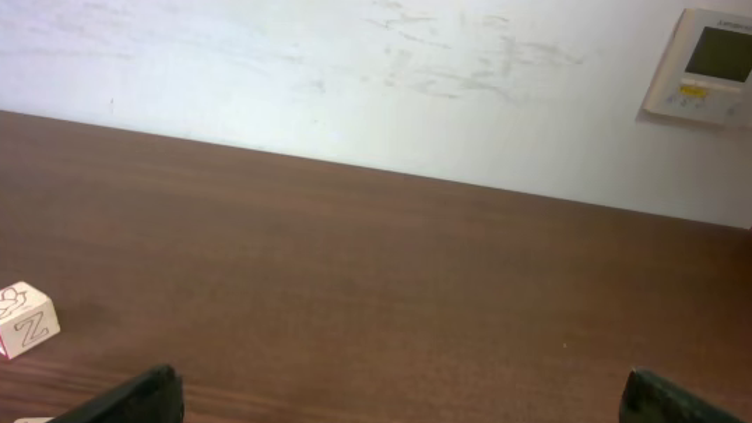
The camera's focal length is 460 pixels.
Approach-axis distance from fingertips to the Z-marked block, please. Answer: 147 mm
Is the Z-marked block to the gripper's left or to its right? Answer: Left
